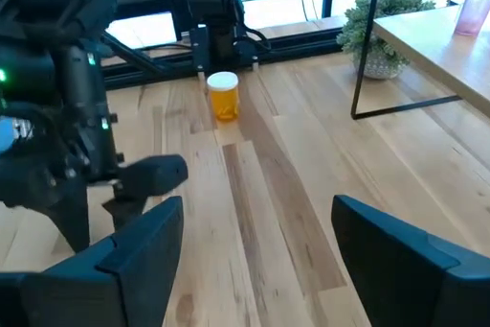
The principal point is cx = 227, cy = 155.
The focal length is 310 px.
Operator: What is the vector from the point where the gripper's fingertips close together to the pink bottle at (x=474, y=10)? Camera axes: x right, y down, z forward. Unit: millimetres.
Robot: (231, -163, 197)
